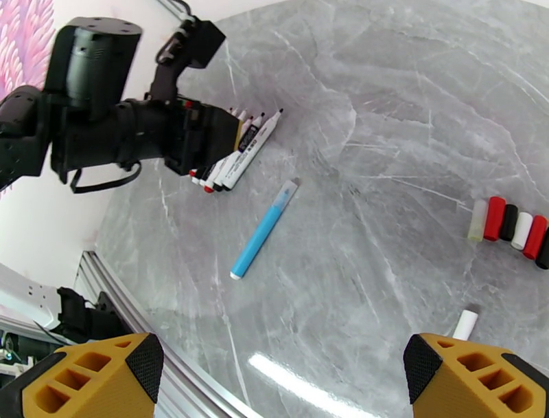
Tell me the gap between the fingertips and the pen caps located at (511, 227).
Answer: 0.231 meters
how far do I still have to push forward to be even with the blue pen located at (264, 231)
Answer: 0.232 meters
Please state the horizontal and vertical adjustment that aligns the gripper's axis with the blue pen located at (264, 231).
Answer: left 0.022 meters and down 0.092 meters
